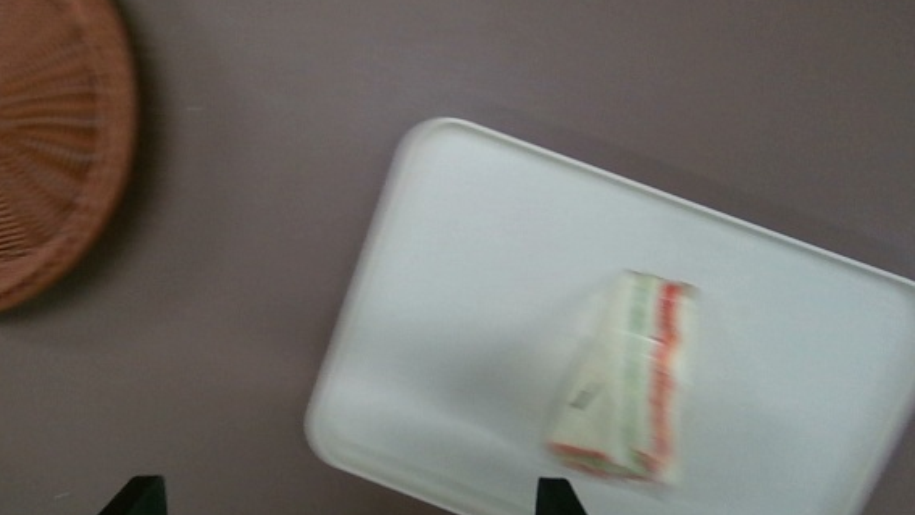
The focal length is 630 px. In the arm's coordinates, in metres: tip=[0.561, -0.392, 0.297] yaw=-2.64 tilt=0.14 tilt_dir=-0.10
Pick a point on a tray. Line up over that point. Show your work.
Tray: at (447, 323)
Going straight down, the gripper lands at: (430, 323)
Offset right in the picture ≈ 0.012 m
Offset up in the picture ≈ -0.001 m
Picture right, in the arm's axes = (cos(yaw), sin(yaw)) = (cos(-2.64), sin(-2.64)) = (-0.877, -0.481)
Picture up, in the arm's axes = (-sin(yaw), cos(yaw)) = (0.481, -0.877)
Move = offset right · picture right + offset up · picture up = 0.012 · (-0.877, -0.481) + (-0.001) · (0.481, -0.877) = (-0.011, -0.005) m
New position = tip + move = (0.561, -0.392) + (-0.011, -0.005) = (0.550, -0.397) m
Length of the move = √((-0.011)² + (-0.005)²) = 0.012 m
Lined up before the move (within 0.02 m)? 0.012 < 0.02, so yes
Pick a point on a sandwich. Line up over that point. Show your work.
Sandwich: at (635, 399)
Going straight down, the gripper lands at: (430, 323)
Offset right in the picture ≈ 0.128 m
Offset up in the picture ≈ -0.038 m
Picture right, in the arm's axes = (cos(yaw), sin(yaw)) = (cos(-2.64), sin(-2.64)) = (-0.877, -0.481)
Picture up, in the arm's axes = (-sin(yaw), cos(yaw)) = (0.481, -0.877)
Move = offset right · picture right + offset up · picture up = 0.128 · (-0.877, -0.481) + (-0.038) · (0.481, -0.877) = (-0.131, -0.028) m
New position = tip + move = (0.561, -0.392) + (-0.131, -0.028) = (0.430, -0.420) m
Length of the move = √((-0.131)² + (-0.028)²) = 0.134 m
Lined up before the move (within 0.02 m)? 0.134 ≥ 0.02, so no
